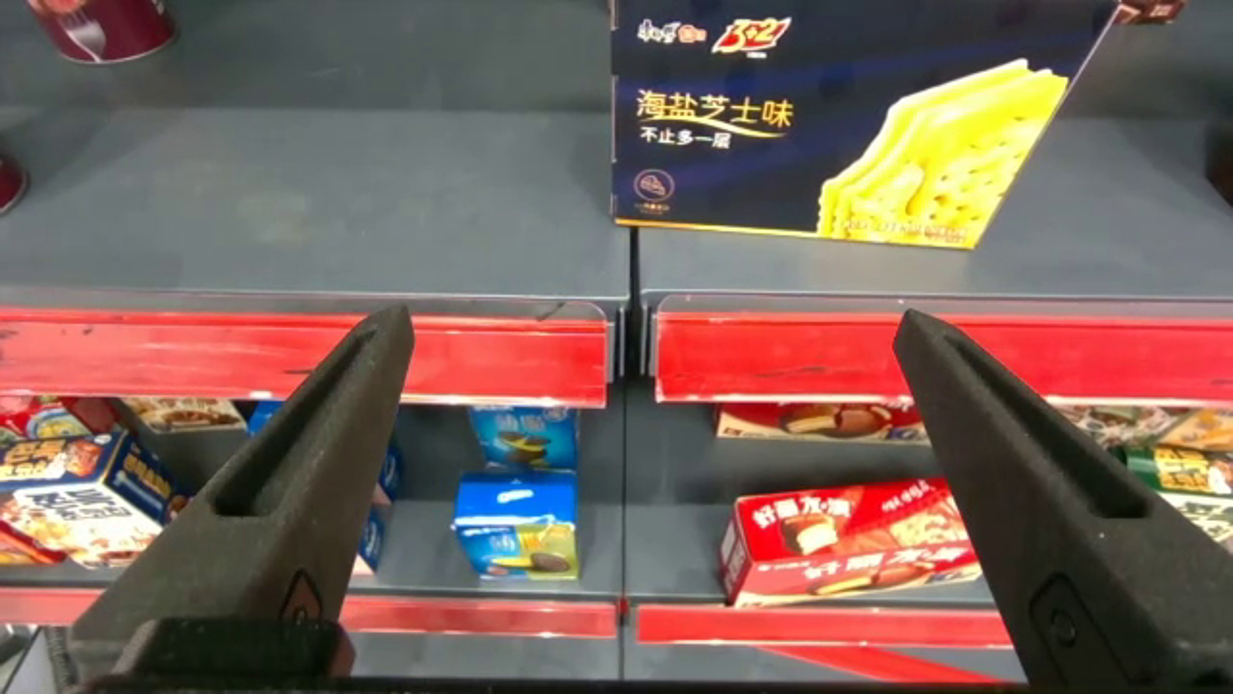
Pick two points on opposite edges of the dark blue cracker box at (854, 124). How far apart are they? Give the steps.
Physical size ≈ 15.7 cm
Opposite edges: (613, 124), (1049, 124)
Size in pixels = 1049 − 613 = 436 px
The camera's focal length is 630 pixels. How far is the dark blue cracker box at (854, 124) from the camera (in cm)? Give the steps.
Depth = focal length × physical size ÷ size in pixels = 630 × 15.7 ÷ 436 = 22.7 cm
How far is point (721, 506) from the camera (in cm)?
63.7
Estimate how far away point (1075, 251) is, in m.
0.27
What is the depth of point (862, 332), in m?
0.25
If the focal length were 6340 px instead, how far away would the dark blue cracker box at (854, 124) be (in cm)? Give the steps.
Depth = focal length × physical size ÷ size in pixels = 6340 × 15.7 ÷ 436 = 228.3 cm
